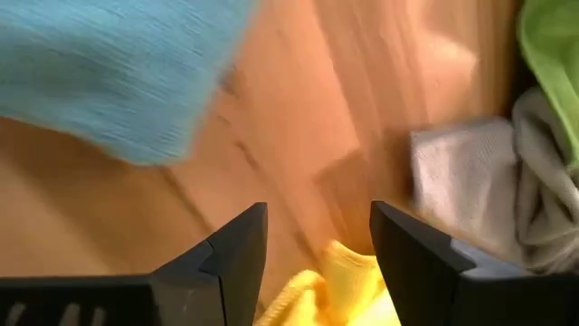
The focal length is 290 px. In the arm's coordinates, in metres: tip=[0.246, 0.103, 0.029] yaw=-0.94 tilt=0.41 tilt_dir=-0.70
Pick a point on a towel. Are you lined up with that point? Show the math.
Towel: pixel (113, 63)
Spot straight below the gripper: (283, 180)
Offset right in the picture ≈ -0.065 m
Offset up in the picture ≈ 0.053 m
Picture right, in the arm's axes = (cos(yaw), sin(yaw)) = (cos(-0.94), sin(-0.94)) = (0.590, -0.808)
Picture up, in the arm's axes = (-sin(yaw), cos(yaw)) = (0.808, 0.590)
Move = offset right × picture right + offset up × picture up = -0.065 × (0.590, -0.808) + 0.053 × (0.808, 0.590) = (0.004, 0.084) m
Target = tip + move = (0.246, 0.103) + (0.004, 0.084) = (0.250, 0.187) m
Length of the move = √(0.004² + 0.084²) = 0.084 m
Lined up (within 0.02 m)? 0.084 ≥ 0.02, so no
